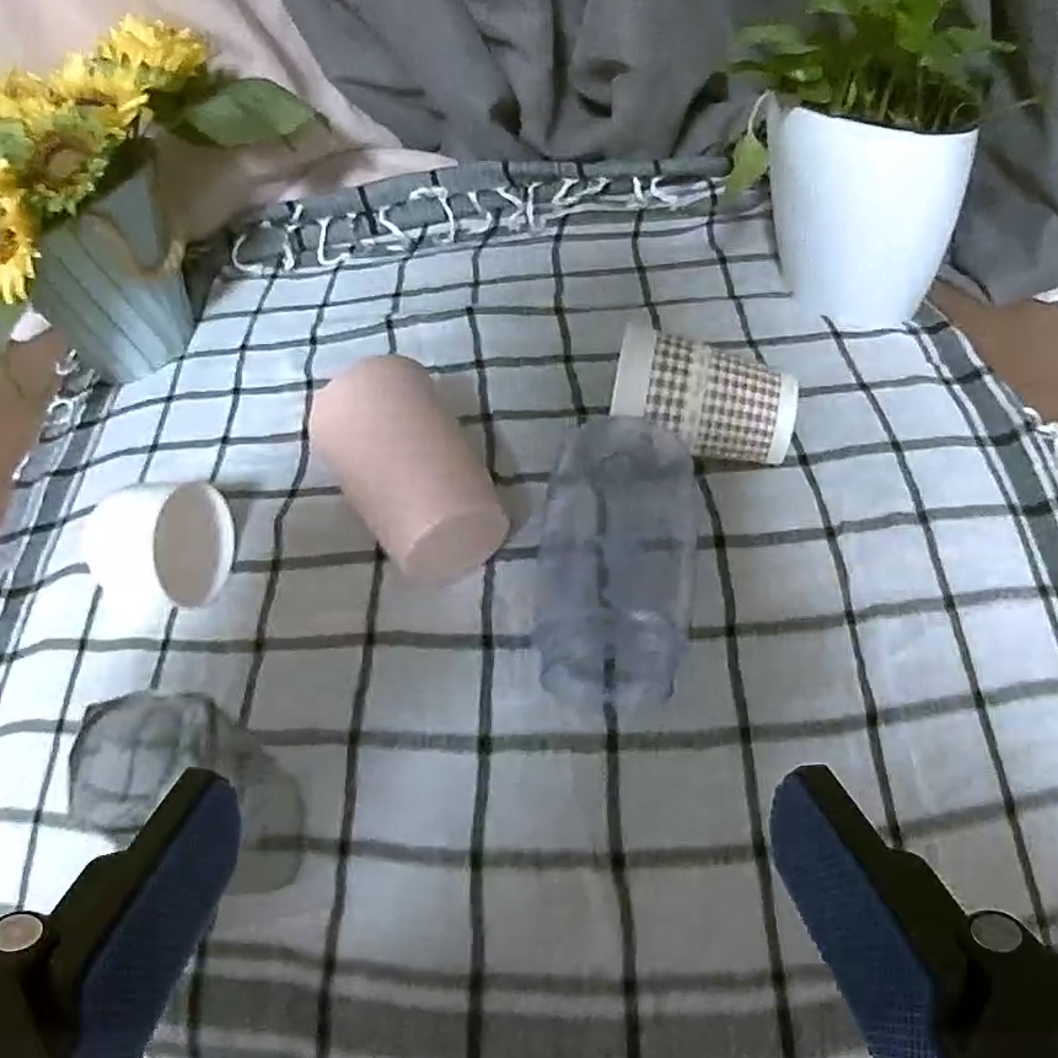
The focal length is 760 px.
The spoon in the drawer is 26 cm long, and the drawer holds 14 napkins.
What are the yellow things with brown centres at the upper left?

They are sunflowers.

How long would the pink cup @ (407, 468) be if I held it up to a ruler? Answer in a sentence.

The true length of the pink cup @ (407, 468), not its pixel size, is 12.4 cm.

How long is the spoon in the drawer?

The spoon in the drawer is 26 cm long.

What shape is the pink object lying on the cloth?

Roughly cylindrical

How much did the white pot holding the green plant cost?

I can't tell the pot's price from the photo.

